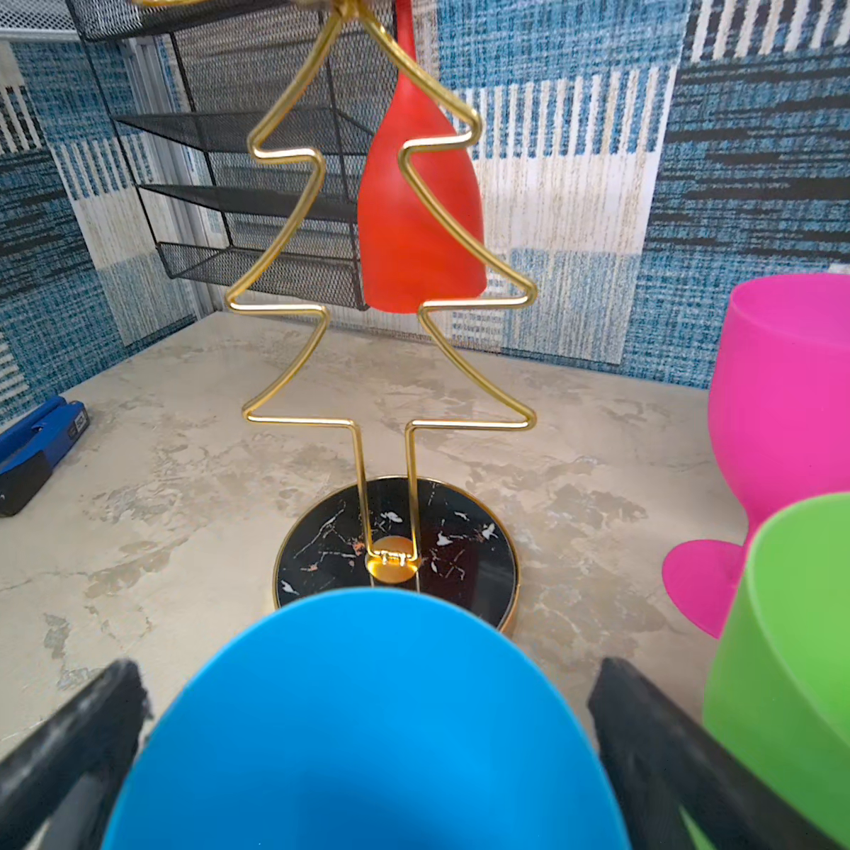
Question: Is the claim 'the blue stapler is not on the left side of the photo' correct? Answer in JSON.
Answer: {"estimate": "no"}

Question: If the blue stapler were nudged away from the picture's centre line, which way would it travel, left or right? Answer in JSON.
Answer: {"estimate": "left"}

